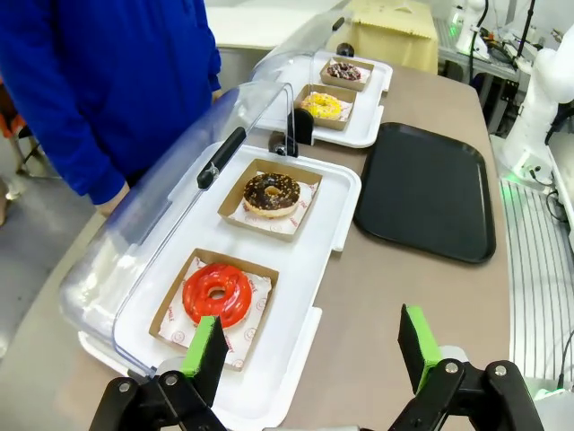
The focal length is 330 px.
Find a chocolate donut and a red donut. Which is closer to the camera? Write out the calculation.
Chocolate donut: pixel (272, 195), depth ≈ 53.3 cm
Red donut: pixel (216, 277), depth ≈ 41.4 cm
Compare the depths: 41.4 < 53.3
Closer: red donut
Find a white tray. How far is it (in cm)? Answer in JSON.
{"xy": [360, 134], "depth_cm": 68.0}
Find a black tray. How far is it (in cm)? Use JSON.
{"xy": [425, 197], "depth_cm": 57.0}
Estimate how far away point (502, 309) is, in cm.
42.1
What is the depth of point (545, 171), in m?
0.764
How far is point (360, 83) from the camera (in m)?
0.797
